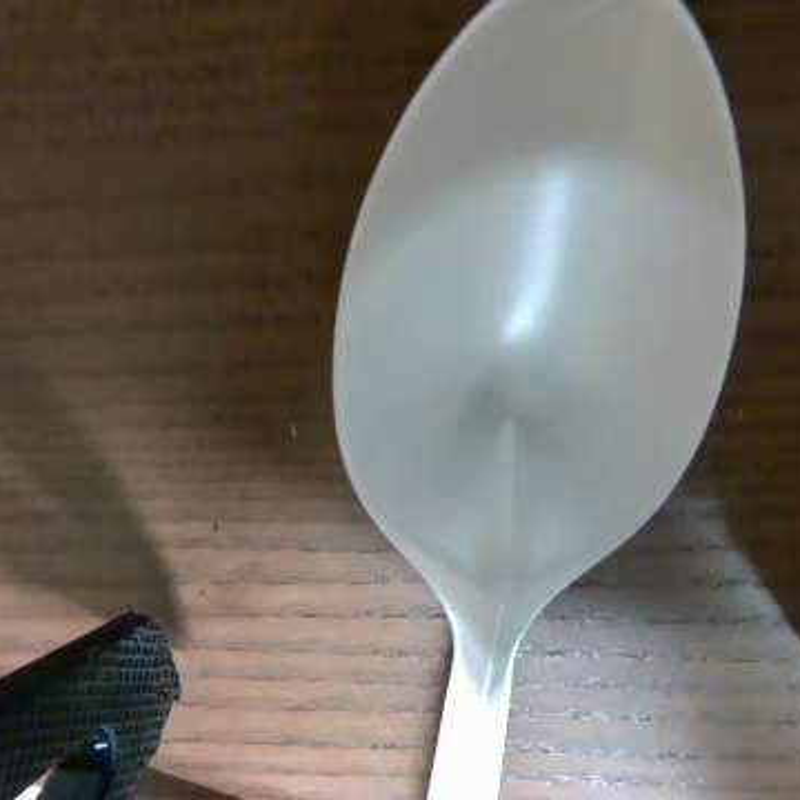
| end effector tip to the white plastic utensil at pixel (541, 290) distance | 5 cm |
